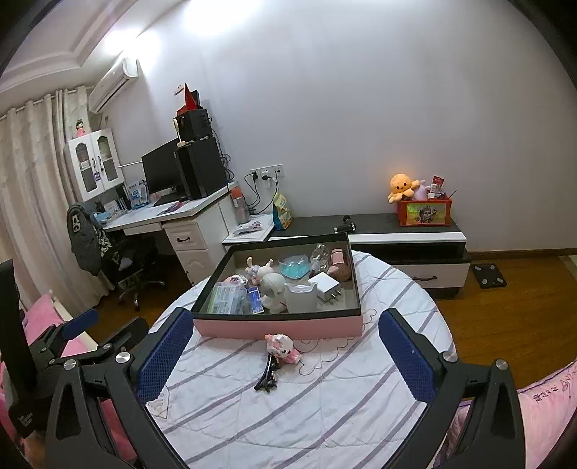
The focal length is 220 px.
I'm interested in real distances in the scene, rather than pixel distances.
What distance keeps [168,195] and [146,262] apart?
0.61m

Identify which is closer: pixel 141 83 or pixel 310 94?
pixel 310 94

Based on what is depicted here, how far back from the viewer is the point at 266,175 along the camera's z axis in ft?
4.83

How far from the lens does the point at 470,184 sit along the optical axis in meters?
1.04

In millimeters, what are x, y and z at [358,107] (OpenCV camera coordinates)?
(441, -829, 1078)

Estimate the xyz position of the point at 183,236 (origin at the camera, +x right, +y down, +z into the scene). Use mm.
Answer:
(-611, -70, 1260)

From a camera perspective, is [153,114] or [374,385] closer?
[374,385]

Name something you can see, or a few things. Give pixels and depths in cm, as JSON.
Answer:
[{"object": "low black-and-white cabinet", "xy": [404, 235], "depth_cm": 107.7}, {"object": "blue bowl", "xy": [295, 267], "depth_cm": 46.0}, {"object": "orange toy box", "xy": [424, 213], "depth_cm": 107.4}, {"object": "black hair clip", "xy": [267, 375], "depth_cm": 27.1}, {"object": "round striped table", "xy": [325, 404], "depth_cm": 22.3}, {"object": "white charger", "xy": [326, 285], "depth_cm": 39.0}]

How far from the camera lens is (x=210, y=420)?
0.718 ft

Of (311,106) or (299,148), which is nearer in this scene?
(311,106)

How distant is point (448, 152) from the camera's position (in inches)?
40.00

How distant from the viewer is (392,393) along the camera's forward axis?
0.682 ft

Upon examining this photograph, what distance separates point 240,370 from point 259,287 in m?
0.19

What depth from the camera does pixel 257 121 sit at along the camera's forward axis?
51.10 inches

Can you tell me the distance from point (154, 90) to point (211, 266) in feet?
5.36

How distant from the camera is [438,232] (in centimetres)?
102.0

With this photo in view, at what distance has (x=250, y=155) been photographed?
1441 mm

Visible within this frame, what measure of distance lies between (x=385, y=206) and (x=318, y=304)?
1.19m
